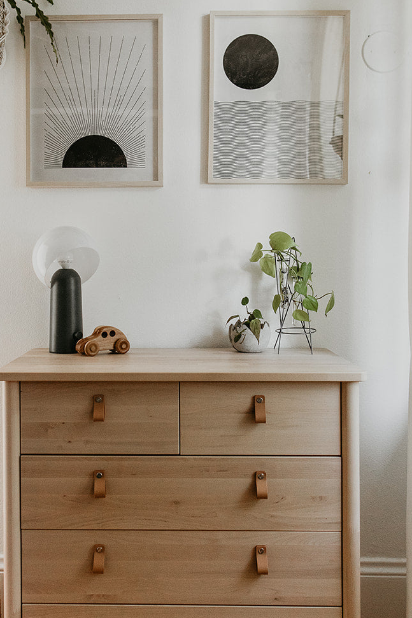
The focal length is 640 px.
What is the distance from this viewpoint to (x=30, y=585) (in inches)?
61.8

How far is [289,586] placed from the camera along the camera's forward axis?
1.61m

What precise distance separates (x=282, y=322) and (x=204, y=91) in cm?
76

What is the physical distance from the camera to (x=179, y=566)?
1.59 m

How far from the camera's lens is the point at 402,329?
2088mm

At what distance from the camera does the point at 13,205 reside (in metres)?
2.01

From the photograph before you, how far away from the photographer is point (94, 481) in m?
1.56

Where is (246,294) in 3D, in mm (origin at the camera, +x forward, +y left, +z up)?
(2054, -127, 46)

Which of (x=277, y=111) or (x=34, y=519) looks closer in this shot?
(x=34, y=519)

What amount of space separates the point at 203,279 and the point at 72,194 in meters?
0.50

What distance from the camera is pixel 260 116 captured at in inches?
78.9

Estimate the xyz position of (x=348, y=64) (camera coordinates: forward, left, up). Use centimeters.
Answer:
(200, -44, 76)

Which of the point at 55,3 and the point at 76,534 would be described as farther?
the point at 55,3

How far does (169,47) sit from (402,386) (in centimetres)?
130

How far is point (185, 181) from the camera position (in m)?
2.02

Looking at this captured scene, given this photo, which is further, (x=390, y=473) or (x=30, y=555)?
(x=390, y=473)

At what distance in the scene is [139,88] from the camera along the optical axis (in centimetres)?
199

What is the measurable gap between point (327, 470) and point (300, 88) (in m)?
1.15

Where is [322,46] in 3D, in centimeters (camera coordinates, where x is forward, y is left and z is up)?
(200, -36, 82)

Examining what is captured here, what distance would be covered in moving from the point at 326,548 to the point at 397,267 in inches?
35.5

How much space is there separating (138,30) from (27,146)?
0.51 meters
